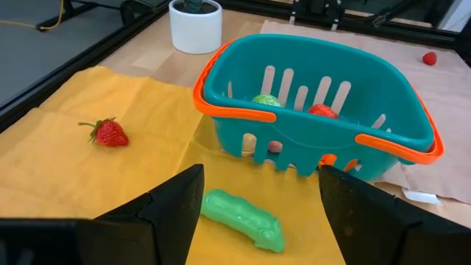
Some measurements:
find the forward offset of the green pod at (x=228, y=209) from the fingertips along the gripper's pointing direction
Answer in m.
Approximately 0.082 meters

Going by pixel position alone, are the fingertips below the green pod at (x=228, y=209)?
No

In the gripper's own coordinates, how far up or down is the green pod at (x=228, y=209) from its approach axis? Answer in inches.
3.2 inches down

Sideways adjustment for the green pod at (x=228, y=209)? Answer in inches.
0.7 inches to the left

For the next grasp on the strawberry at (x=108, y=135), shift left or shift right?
Left

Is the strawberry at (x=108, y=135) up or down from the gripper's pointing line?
Down

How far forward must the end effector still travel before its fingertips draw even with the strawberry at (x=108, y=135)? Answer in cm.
Approximately 15.7 centimeters

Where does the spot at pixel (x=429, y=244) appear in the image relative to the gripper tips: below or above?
Below

